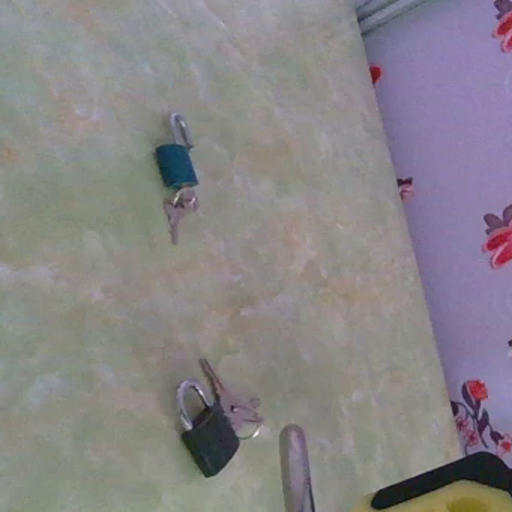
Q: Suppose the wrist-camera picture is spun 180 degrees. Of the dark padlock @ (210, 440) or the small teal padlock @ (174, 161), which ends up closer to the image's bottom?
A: The small teal padlock.
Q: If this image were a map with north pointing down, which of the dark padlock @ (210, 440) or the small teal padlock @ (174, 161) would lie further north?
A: The dark padlock.
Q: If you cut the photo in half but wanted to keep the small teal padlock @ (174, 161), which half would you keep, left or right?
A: Left.
